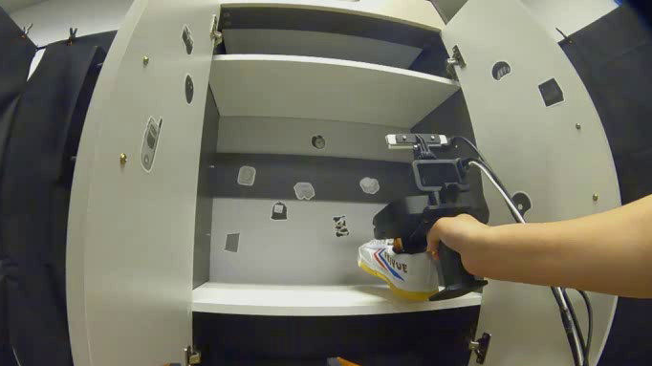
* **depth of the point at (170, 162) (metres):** 0.29
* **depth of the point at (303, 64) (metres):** 0.54
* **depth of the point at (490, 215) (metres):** 0.46
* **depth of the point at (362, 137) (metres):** 0.79
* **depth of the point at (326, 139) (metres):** 0.77
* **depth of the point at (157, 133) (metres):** 0.24
